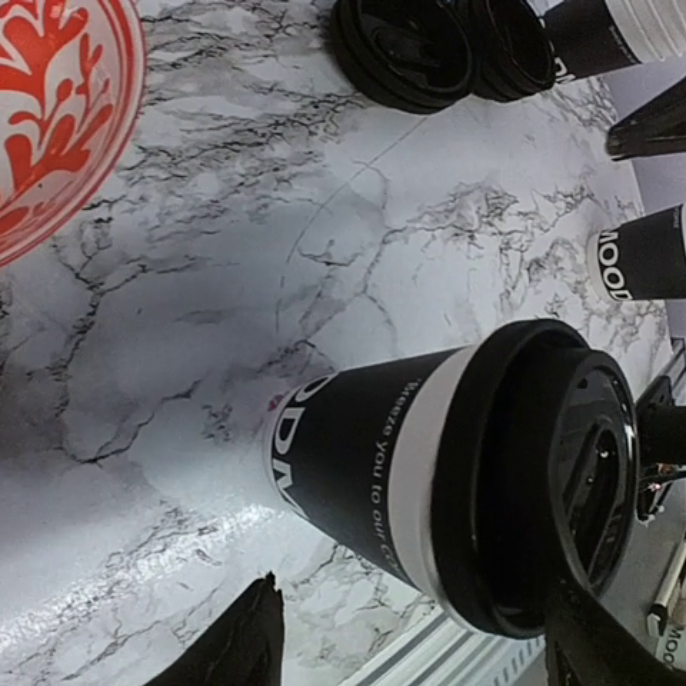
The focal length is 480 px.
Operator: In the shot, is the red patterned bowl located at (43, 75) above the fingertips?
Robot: Yes
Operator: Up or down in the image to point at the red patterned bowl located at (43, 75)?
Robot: Up
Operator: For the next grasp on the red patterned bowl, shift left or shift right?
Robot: Left
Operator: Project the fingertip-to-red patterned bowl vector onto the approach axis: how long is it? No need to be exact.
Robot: 8 cm
